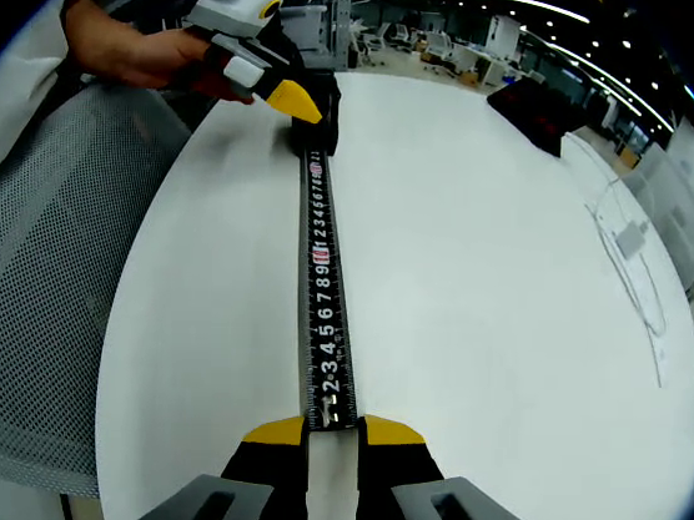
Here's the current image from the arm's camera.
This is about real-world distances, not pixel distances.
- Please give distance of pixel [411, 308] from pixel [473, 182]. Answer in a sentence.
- The vector from pixel [411, 308] to pixel [473, 182] has a length of 0.169 m.
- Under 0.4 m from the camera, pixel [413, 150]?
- Yes.
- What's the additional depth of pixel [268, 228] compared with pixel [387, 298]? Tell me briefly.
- The extra depth of pixel [268, 228] over pixel [387, 298] is 0.027 m.
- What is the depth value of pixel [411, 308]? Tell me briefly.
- The distance between the lens and pixel [411, 308] is 0.161 m.
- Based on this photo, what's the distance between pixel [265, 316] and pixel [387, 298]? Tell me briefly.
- Pixel [265, 316] and pixel [387, 298] are 0.076 m apart.
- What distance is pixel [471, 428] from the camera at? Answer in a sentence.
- From the viewpoint of this photo, pixel [471, 428] is 0.119 m away.
